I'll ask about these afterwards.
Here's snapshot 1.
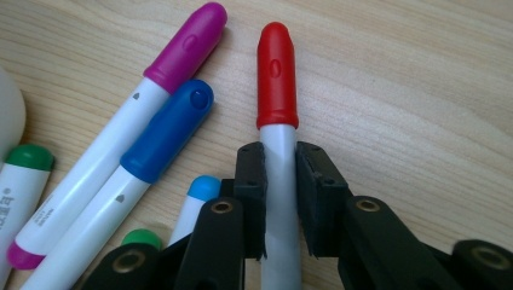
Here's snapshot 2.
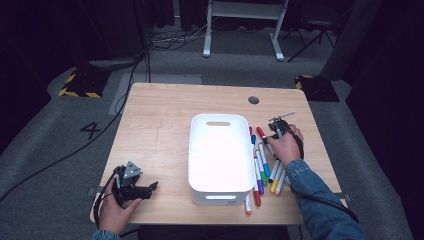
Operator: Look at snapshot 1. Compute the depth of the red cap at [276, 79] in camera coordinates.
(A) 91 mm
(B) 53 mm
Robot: A
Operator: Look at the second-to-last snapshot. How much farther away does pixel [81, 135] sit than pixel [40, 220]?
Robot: 21 mm
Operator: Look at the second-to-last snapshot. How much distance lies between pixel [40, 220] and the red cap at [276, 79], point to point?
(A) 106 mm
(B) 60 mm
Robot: A
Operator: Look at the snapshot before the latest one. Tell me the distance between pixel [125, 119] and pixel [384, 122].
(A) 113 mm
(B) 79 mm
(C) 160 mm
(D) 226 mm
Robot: A
